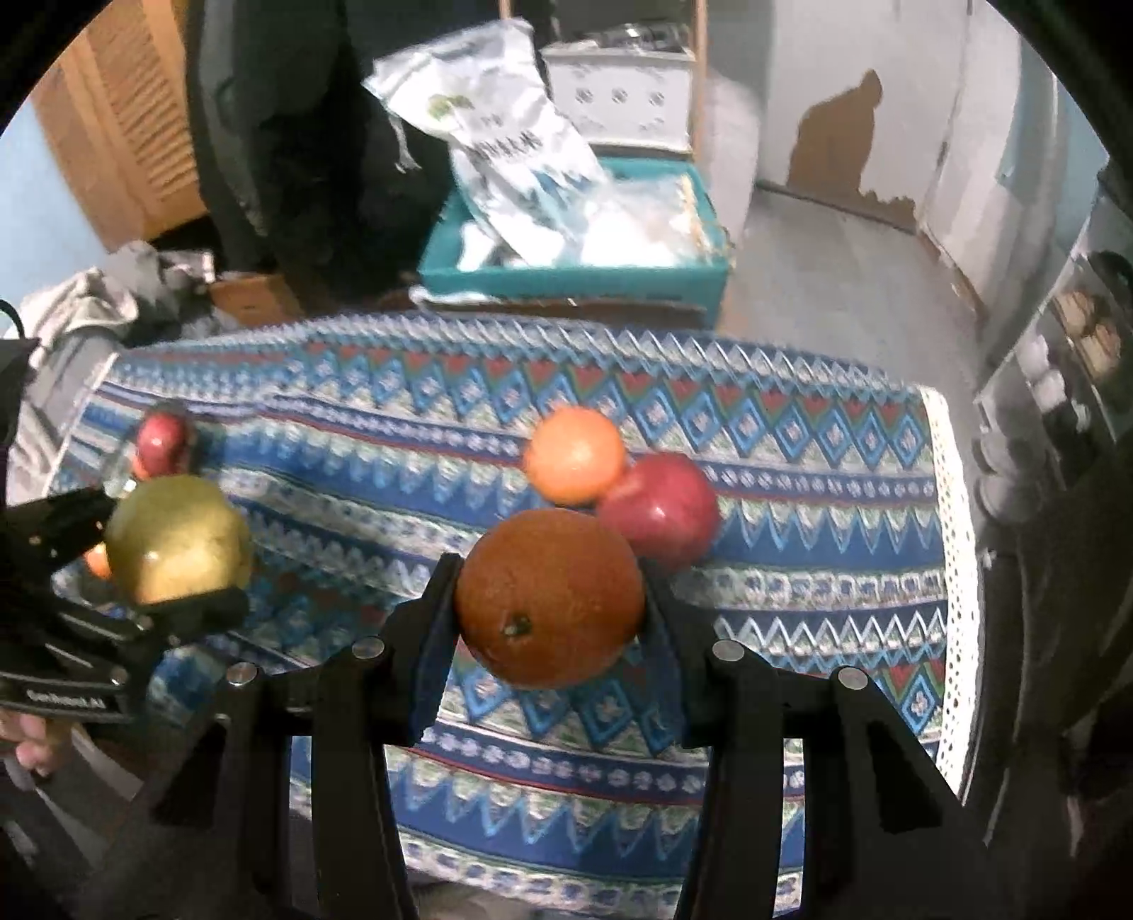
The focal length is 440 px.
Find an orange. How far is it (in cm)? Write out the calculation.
Position in the image: (576, 451)
Endpoints: (538, 491), (609, 420)
Apparent size = √((609 - 538)² + (491 - 420)²) = 100 px
True size ≈ 6.1 cm
Distance = focal length · true size / apparent size = 440 · 6.1 / 100 = 26.8 cm
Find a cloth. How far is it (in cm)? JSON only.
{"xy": [367, 442], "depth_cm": 32.5}
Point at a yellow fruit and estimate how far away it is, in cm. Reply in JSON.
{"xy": [175, 535], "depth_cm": 12.0}
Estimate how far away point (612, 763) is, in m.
0.202
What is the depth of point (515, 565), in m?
0.091
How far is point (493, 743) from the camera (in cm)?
21.2
